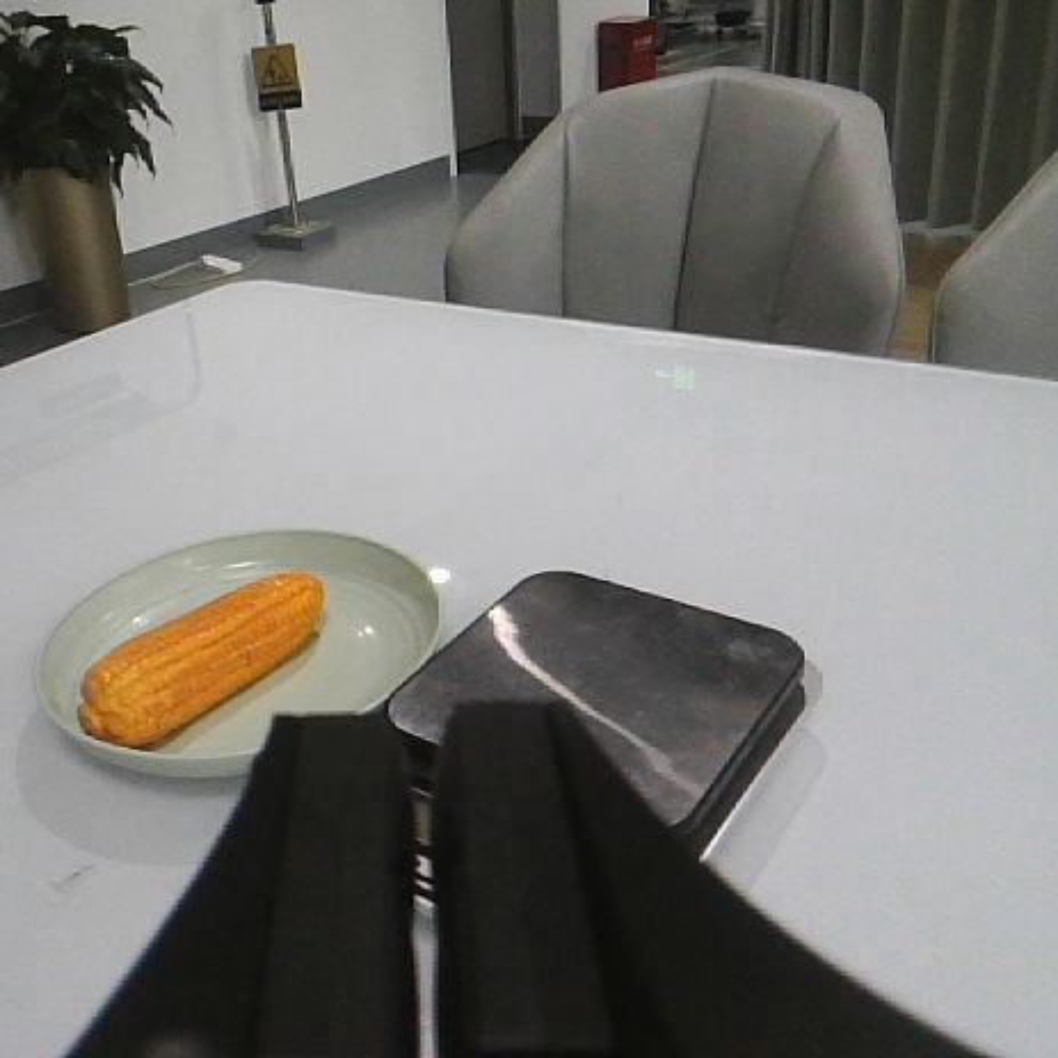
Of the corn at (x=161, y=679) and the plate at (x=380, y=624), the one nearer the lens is the corn.
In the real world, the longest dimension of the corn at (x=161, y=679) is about 0.133m.
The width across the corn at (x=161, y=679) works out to 0.042m.
